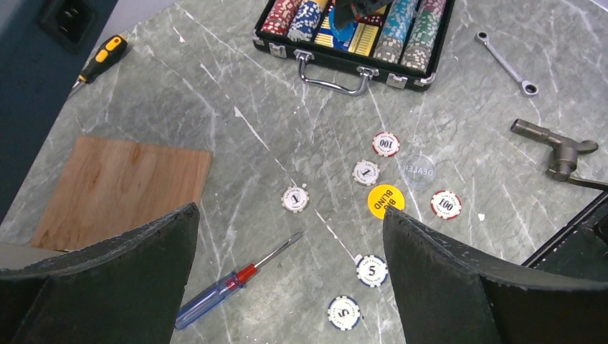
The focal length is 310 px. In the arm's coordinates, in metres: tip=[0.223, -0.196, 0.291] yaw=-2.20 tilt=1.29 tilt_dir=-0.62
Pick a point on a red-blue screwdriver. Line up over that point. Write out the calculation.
Red-blue screwdriver: at (231, 283)
Going straight down, the gripper lands at: (309, 270)
Offset right in the image ≈ -0.099 m
Offset up in the image ≈ -0.017 m
Image right, in the arm's axes = (cos(yaw), sin(yaw)) = (cos(-2.20), sin(-2.20)) = (-0.589, -0.808)
Image up, in the arm's axes = (-sin(yaw), cos(yaw)) = (0.808, -0.589)
Move = offset right × image right + offset up × image up = -0.099 × (-0.589, -0.808) + (-0.017) × (0.808, -0.589) = (0.045, 0.090) m
Target = tip + move = (0.223, -0.196) + (0.045, 0.090) = (0.268, -0.106) m
Distance to move = √(0.045² + 0.090²) = 0.101 m
Lined up to begin with (within 0.02 m)? 0.101 ≥ 0.02, so no
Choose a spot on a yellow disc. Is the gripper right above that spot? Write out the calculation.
Yellow disc: at (385, 196)
Going straight down, the gripper lands at: (309, 270)
Offset right in the image ≈ 0.105 m
Offset up in the image ≈ 0.097 m
Image right, in the arm's axes = (cos(yaw), sin(yaw)) = (cos(-2.20), sin(-2.20)) = (-0.589, -0.808)
Image up, in the arm's axes = (-sin(yaw), cos(yaw)) = (0.808, -0.589)
Move = offset right × image right + offset up × image up = 0.105 × (-0.589, -0.808) + 0.097 × (0.808, -0.589) = (0.017, -0.142) m
Target = tip + move = (0.223, -0.196) + (0.017, -0.142) = (0.240, -0.338) m
Distance to move = √(0.017² + (-0.142)²) = 0.143 m
Lined up (within 0.02 m)? 0.143 ≥ 0.02, so no
